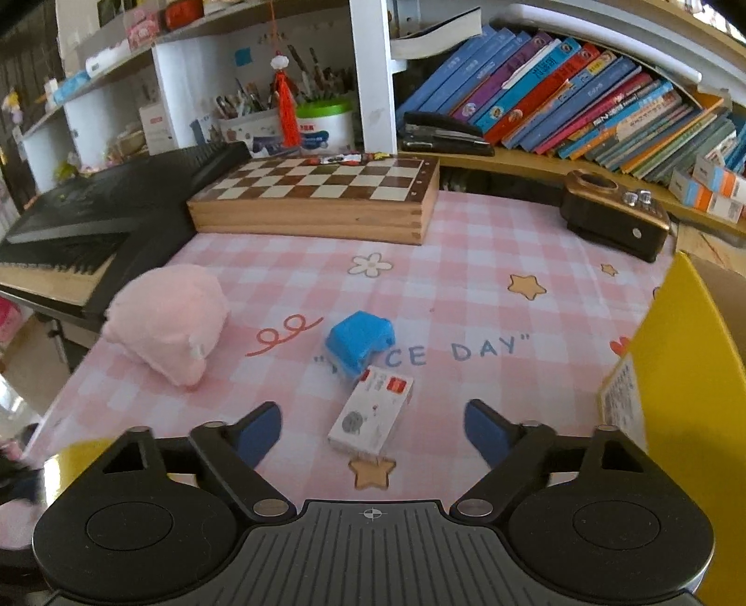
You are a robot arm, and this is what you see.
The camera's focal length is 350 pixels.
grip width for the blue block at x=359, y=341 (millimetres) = 31
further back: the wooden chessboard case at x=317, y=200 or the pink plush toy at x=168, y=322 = wooden chessboard case
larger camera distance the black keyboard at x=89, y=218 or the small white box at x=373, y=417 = black keyboard
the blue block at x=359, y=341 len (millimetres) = 45
